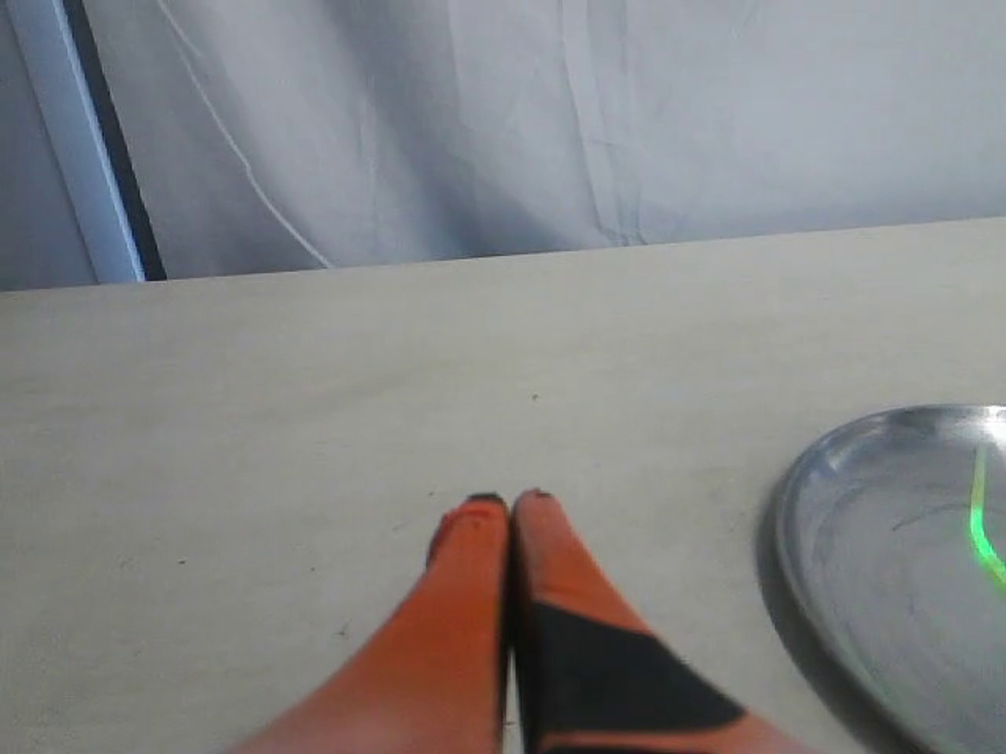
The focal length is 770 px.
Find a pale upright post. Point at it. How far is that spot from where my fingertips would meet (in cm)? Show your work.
Where the fingertips would meet: pixel (511, 548), depth: about 12.0 cm
Pale upright post: pixel (87, 142), depth: about 63.5 cm
Forward = object depth - fingertip depth = 63.5 - 12.0 = 51.5 cm
Right of the fingertips: about -33.8 cm
Down from the fingertips: about -19.5 cm
Total distance = sqrt(forward^2 + right^2 + down^2) = sqrt(51.5^2 + (-33.8)^2 + (-19.5)^2) = 64.6 cm
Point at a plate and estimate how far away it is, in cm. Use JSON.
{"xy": [865, 536], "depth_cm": 36.7}
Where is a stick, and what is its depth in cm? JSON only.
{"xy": [976, 522], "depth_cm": 37.4}
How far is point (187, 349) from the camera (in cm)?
55.1
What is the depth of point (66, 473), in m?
0.43
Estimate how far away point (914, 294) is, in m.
0.59
